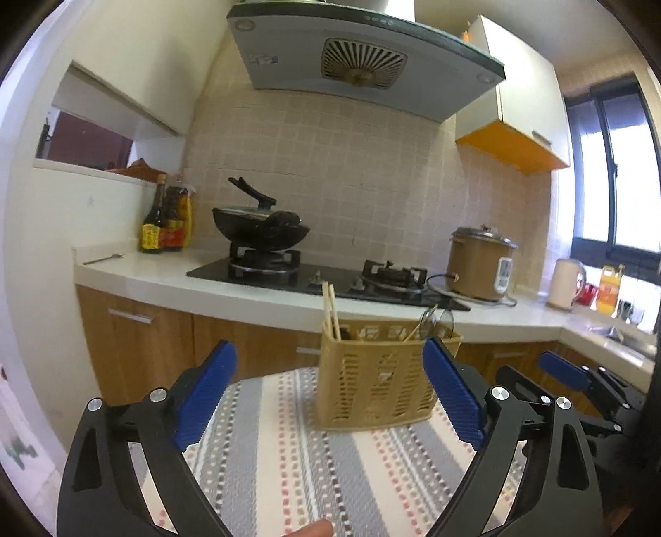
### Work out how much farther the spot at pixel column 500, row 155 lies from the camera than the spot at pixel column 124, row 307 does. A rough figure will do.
21in

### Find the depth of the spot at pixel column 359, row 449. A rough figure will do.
10in

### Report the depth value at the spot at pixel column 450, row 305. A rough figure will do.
24in

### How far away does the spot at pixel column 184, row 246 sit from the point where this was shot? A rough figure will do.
37in

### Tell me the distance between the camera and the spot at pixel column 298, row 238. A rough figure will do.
29in

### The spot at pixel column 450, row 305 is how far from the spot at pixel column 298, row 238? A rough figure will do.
18in

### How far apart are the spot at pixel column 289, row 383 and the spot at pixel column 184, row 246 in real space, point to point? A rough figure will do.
32in

